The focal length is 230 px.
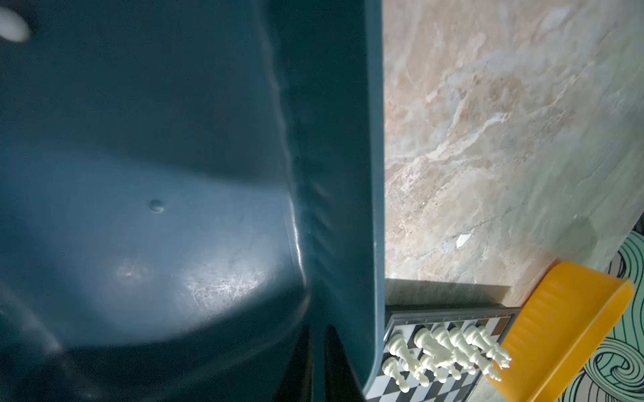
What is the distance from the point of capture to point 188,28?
0.093 m

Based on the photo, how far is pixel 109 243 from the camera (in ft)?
0.350

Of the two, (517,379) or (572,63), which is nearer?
(572,63)

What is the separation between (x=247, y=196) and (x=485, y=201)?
0.228 m

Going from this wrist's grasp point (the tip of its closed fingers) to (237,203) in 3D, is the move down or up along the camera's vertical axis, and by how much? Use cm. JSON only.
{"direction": "up", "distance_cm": 5.2}

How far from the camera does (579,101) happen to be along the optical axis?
23.1cm

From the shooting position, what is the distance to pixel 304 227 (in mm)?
140

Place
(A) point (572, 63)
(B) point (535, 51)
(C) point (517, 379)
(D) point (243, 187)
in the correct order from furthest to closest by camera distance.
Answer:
(C) point (517, 379) > (A) point (572, 63) > (B) point (535, 51) > (D) point (243, 187)

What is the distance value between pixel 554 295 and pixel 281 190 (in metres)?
0.439

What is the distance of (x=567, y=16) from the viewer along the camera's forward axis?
0.597 ft

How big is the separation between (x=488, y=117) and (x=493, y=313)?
0.709ft

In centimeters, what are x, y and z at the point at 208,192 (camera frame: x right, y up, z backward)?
(-5.6, 0.7, -11.6)

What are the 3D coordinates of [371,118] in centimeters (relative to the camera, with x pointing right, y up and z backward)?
(1.6, 2.4, -6.7)

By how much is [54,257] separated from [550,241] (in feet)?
1.635

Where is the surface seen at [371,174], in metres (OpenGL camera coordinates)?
(0.018, 0.010, -0.074)

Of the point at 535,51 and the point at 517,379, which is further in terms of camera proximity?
the point at 517,379

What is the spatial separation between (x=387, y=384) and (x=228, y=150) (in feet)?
0.803

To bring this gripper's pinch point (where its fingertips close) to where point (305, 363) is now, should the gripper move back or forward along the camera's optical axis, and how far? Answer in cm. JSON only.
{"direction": "back", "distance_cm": 2.3}

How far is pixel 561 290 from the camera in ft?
1.070

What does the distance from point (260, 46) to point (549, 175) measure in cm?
32.9

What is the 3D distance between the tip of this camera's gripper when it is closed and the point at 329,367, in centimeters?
2.4

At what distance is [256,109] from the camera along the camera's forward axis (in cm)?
11.2

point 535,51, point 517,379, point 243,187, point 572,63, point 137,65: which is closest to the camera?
point 137,65

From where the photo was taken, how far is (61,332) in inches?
4.28

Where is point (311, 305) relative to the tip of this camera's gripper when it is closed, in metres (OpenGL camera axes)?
(-0.003, -0.014, -0.066)

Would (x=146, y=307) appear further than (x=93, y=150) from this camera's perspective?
Yes

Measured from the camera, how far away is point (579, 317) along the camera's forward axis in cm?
30.1
